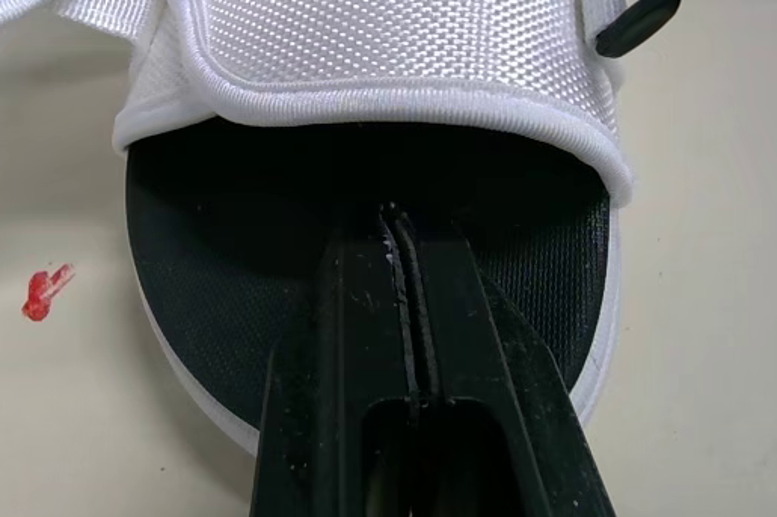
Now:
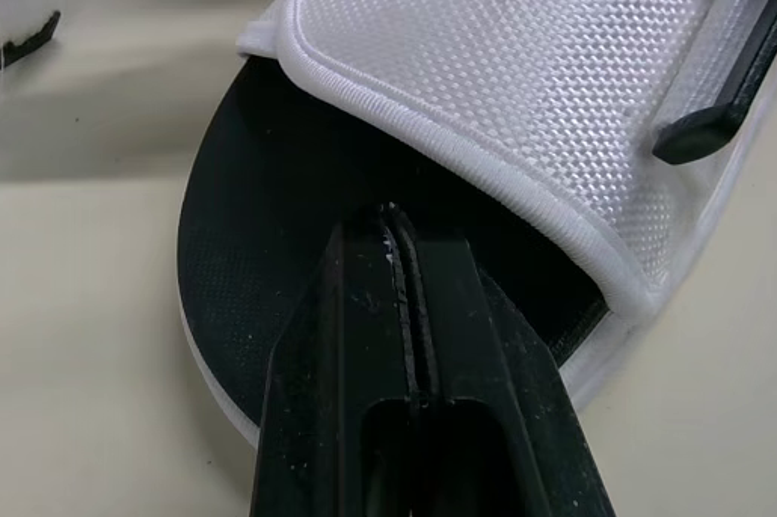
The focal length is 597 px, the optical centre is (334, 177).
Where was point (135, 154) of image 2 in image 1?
hidden
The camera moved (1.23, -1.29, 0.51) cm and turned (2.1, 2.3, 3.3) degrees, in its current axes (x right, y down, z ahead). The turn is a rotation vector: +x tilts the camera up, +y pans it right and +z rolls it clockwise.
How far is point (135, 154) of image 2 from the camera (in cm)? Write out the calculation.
Same point in image 1: hidden, so can't triangulate
Depth by eye: about 14.7 cm
